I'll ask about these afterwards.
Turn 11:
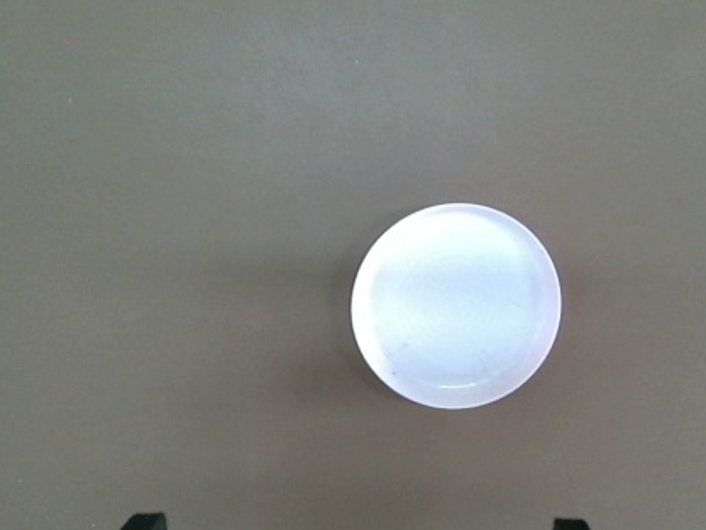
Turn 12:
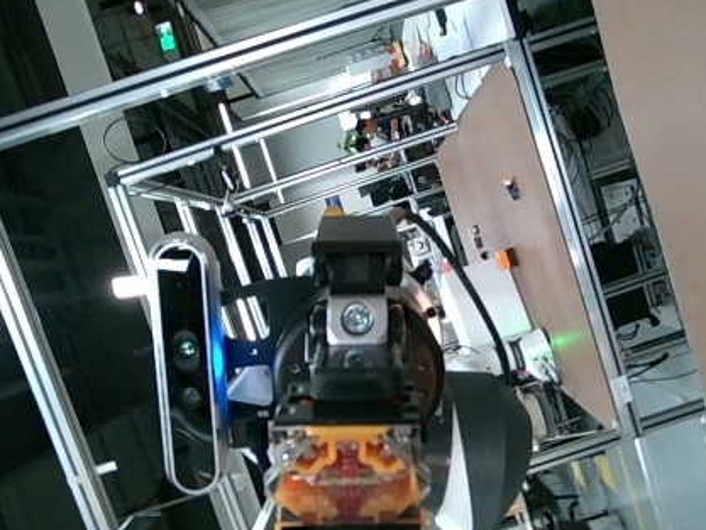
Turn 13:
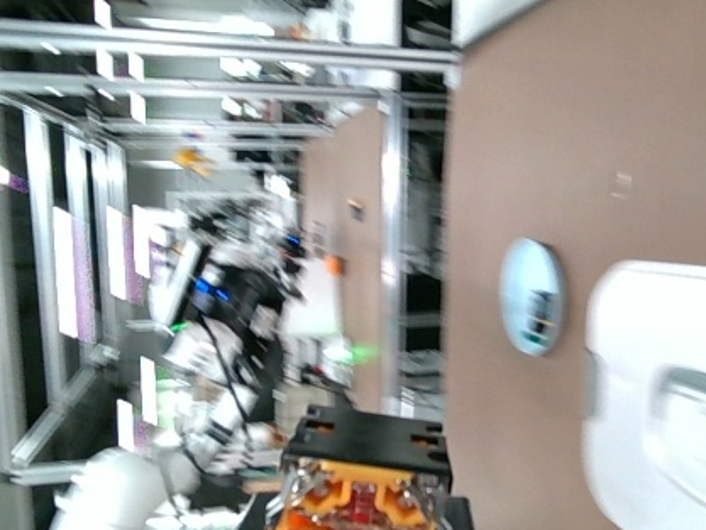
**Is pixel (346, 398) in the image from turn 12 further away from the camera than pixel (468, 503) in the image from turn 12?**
No

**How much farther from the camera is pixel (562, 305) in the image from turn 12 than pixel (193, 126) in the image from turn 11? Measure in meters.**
1.500 metres

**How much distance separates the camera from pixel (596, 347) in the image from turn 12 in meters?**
Roughly 1.829 metres

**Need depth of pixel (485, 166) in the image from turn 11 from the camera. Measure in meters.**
Roughly 0.571 metres

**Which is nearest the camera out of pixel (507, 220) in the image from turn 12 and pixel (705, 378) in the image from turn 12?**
Pixel (705, 378) in the image from turn 12

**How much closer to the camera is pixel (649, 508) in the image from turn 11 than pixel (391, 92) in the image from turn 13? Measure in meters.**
1.504 metres

